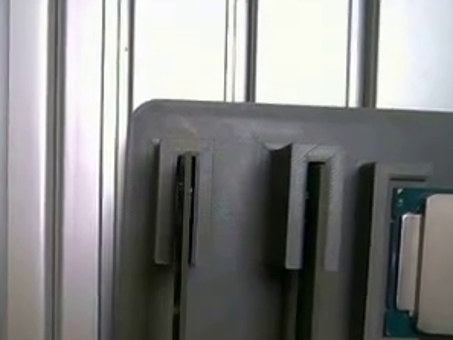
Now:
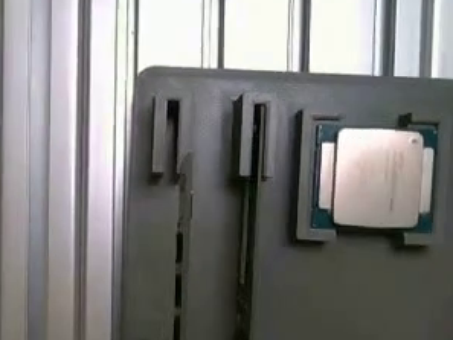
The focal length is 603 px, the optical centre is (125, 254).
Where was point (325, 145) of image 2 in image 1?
[407, 218]
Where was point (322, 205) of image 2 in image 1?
[401, 304]
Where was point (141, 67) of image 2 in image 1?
[137, 93]
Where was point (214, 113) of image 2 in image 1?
[243, 165]
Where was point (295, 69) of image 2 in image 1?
[356, 101]
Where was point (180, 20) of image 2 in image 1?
[194, 31]
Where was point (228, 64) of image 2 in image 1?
[262, 95]
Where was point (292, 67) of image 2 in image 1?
[351, 99]
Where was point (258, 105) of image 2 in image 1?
[314, 165]
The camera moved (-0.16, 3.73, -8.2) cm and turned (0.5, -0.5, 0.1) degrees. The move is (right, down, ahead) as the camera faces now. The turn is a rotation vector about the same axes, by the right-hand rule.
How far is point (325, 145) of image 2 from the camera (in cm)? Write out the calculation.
In image 1: (407, 218)
Lens distortion: small
Corrected for the turn = (407, 218) rotated by (-0.5, 0.5, -0.1) degrees = (413, 223)
Parallax in x = 413 - 325 = 88 px
Pixels from centre = 413 - 125 = 288 px
Depth = (focal length * move right - pixels from centre * move ahead) / parallax = (603 * (-0.16) - 288 * (-8.2)) / 88 = (-96.48 - (-2361.6)) / 88 = 2265.12 / 88 = 25.7 cm
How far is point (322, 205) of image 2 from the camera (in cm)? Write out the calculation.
In image 1: (401, 304)
Lens distortion: small
Corrected for the turn = (401, 304) rotated by (-0.5, 0.5, -0.1) degrees = (408, 309)
Parallax in y = 309 - 205 = 104 px
Pixels from centre = 309 - 254 = 55 px
Depth = (focal length * move down - pixels from centre * move ahead) / parallax = (603 * 3.73 - 55 * (-8.2)) / 104 = (2249.19 - (-451)) / 104 = 2700.19 / 104 = 26.0 cm
